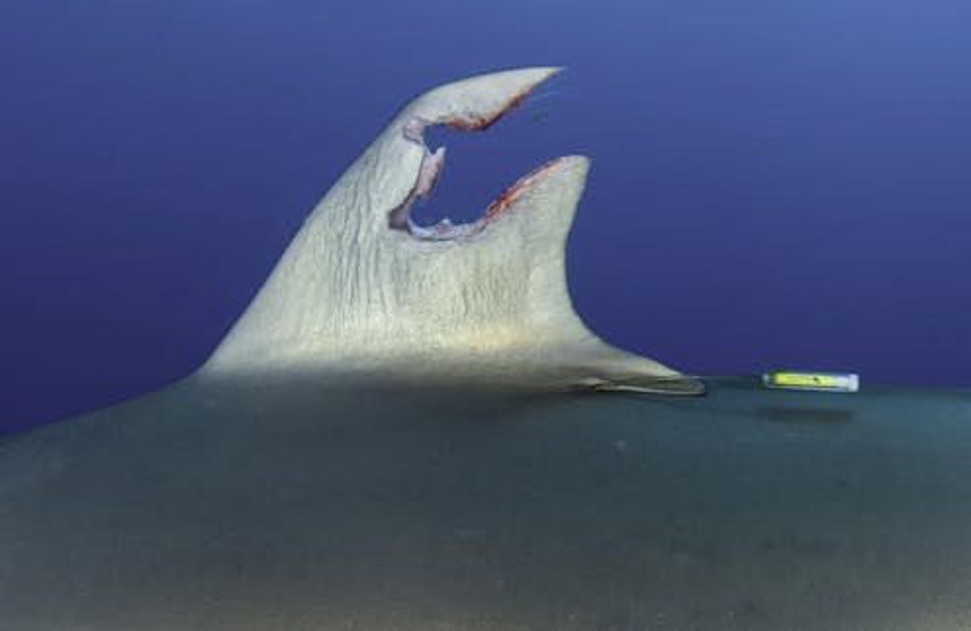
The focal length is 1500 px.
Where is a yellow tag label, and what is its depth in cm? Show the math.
Location: (805, 381)
Edge pixels: (774, 379), (836, 385)
Size in the image = √((836 − 774)² + (385 − 379)²) = 62 px
True size ≈ 5.5 cm
Depth = focal length × true size ÷ size in the image = 1500 × 5.5 ÷ 62 = 133.1 cm
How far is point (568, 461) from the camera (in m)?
1.093
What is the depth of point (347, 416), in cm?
116.2
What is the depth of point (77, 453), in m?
1.129
